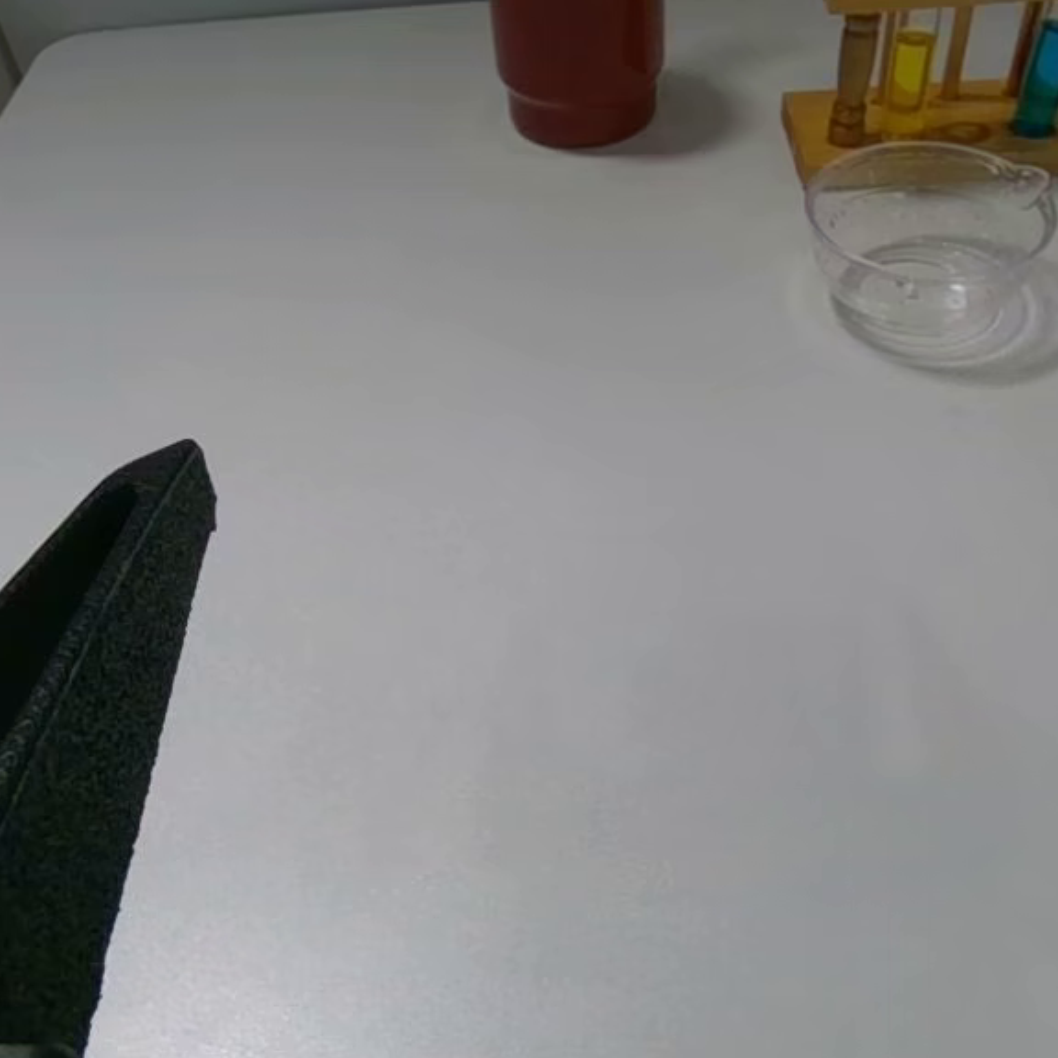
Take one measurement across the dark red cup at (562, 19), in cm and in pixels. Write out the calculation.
True size: about 7.3 cm
Endpoints: (492, 17), (661, 22)
Size in the image = sqrt((661 - 492)^2 + (22 - 17)^2) = 169 px
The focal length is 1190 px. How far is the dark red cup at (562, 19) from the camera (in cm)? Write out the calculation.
Distance = focal length * true size / size in the image = 1190 * 7.3 / 169 = 51.4 cm
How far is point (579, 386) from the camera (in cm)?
42.9
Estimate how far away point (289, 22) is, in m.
0.657
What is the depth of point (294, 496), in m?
0.398
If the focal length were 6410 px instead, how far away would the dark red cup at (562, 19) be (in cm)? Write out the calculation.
Distance = focal length * true size / size in the image = 6410 * 7.3 / 169 = 276.9 cm
